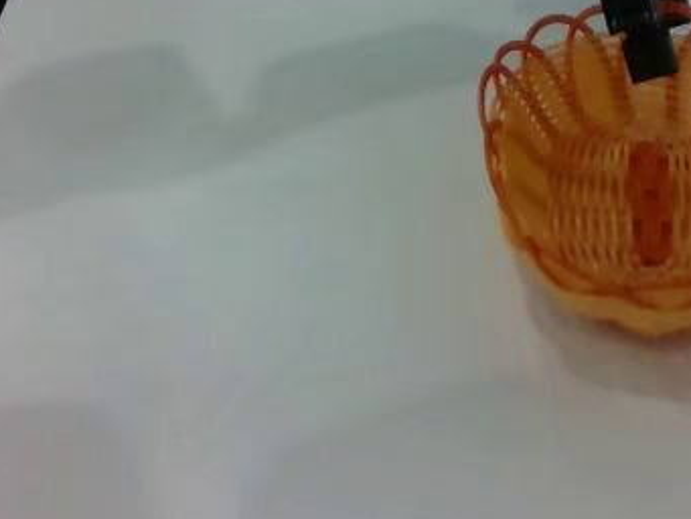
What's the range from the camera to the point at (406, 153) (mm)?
About 540 mm.

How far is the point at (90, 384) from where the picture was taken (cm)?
About 43.3 cm.

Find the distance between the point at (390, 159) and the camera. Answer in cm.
About 53.8 cm.

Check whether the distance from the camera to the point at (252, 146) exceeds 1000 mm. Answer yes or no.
No.

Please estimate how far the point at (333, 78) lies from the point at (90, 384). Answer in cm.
About 22.0 cm.

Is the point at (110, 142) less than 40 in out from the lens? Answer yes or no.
Yes.

